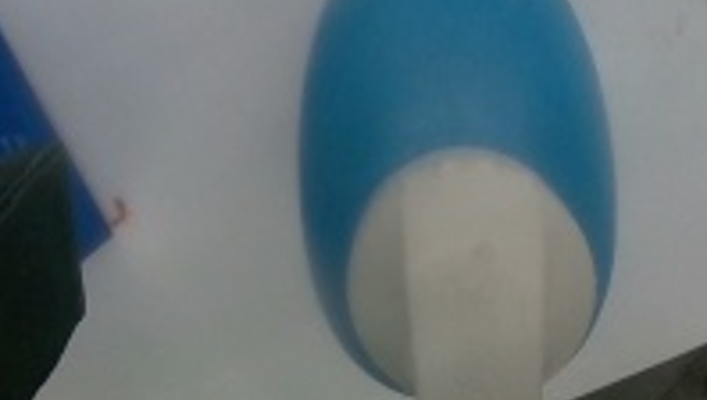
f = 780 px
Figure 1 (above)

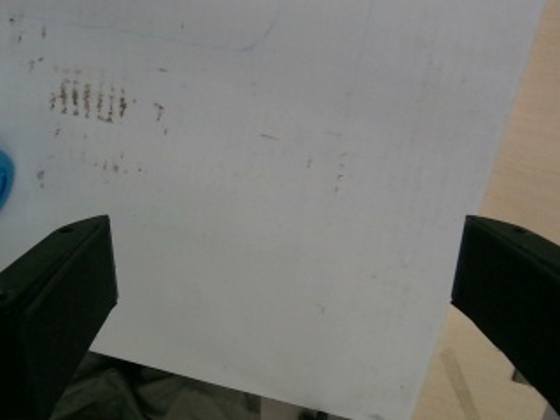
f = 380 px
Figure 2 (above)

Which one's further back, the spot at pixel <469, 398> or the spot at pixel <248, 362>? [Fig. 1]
The spot at pixel <248, 362>
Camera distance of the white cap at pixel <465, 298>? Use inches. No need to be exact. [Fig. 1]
4 in
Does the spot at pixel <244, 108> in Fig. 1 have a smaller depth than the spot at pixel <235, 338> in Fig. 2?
Yes
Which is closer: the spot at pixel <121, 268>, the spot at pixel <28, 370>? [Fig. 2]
The spot at pixel <28, 370>
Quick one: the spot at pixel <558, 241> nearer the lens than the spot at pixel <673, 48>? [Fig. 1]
Yes
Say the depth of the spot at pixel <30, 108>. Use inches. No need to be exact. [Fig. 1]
11 in
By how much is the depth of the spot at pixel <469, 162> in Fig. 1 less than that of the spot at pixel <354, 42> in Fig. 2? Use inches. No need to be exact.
8 in
